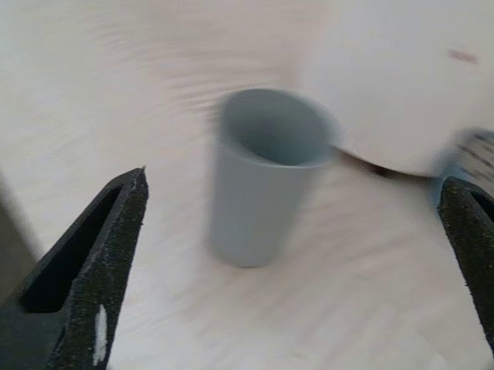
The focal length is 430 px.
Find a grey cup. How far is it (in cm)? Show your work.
Pixel: (273, 147)
Edge pixels: (262, 265), (280, 91)
Apparent size = √((280 - 262)² + (265 - 91)²) = 175 px
True size ≈ 12.7 cm
Depth = focal length · true size / apparent size = 430 · 12.7 / 175 = 31.2 cm
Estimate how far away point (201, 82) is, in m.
0.490
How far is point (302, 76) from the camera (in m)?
0.449
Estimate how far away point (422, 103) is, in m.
0.359
